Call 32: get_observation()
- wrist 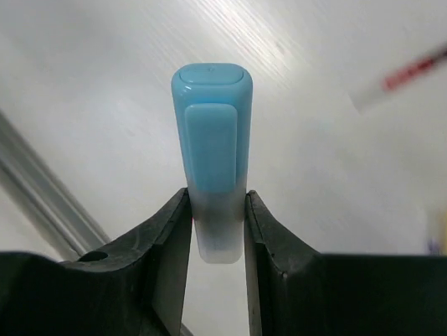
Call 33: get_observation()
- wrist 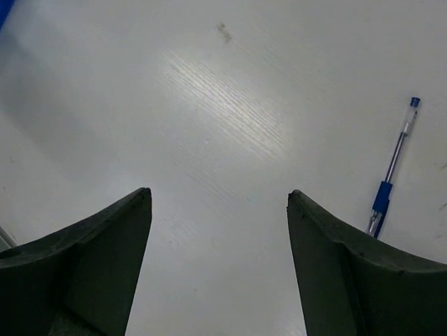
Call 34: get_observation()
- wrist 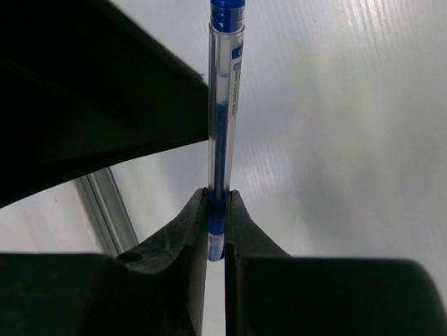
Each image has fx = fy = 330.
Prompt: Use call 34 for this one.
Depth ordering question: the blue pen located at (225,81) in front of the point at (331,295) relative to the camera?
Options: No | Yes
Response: No

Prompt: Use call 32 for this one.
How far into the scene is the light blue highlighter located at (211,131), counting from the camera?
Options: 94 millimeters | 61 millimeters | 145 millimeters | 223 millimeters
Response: 94 millimeters

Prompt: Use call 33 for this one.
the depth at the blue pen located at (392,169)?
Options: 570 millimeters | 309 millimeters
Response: 309 millimeters

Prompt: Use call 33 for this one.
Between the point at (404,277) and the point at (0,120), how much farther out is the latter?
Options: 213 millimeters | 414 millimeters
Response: 414 millimeters

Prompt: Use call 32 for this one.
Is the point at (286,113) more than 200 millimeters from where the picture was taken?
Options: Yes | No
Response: Yes

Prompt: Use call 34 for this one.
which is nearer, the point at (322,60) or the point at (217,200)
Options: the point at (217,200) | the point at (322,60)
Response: the point at (217,200)

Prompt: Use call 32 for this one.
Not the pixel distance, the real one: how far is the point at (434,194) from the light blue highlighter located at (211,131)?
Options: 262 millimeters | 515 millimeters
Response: 262 millimeters

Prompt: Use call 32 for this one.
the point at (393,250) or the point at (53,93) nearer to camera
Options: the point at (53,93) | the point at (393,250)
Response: the point at (393,250)

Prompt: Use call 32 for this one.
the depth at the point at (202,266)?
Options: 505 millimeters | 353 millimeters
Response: 353 millimeters

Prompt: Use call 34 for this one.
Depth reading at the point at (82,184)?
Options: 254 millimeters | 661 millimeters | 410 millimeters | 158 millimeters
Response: 410 millimeters

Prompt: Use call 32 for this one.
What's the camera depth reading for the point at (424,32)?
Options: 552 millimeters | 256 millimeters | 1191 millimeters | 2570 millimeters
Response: 256 millimeters

